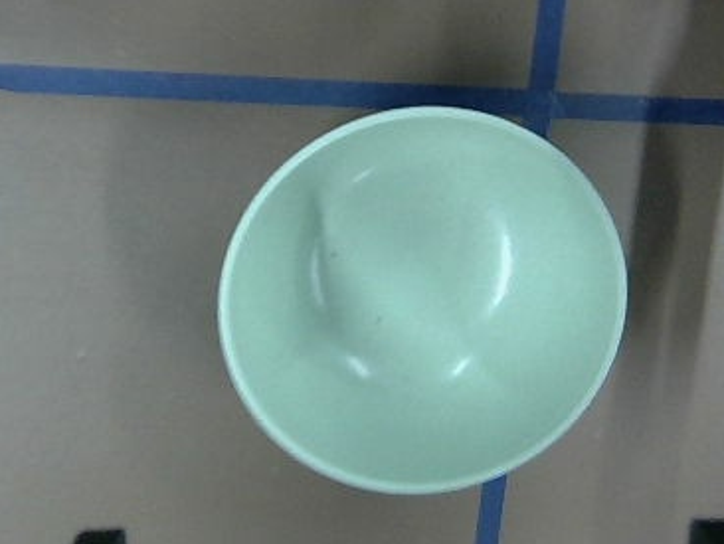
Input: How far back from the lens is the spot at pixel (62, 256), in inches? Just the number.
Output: 13.7
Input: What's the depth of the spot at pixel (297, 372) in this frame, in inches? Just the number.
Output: 13.1
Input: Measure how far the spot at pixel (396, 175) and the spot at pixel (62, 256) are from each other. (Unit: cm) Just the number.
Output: 13.1
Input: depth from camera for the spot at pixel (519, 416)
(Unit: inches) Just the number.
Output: 13.1
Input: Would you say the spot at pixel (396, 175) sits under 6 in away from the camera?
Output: no
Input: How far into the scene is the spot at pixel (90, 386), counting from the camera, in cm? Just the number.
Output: 36.6
